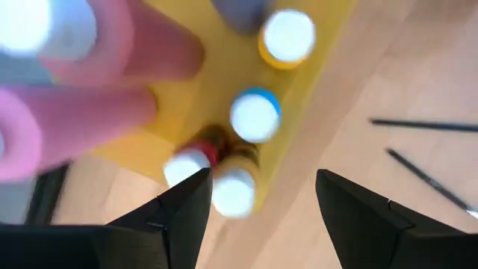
* **forward gap from the gripper tips along the tool axis to the white cap located at (289, 29) (millimeters):** 42
* **the white cap located at (289, 29) lateral side relative to the gripper:** right
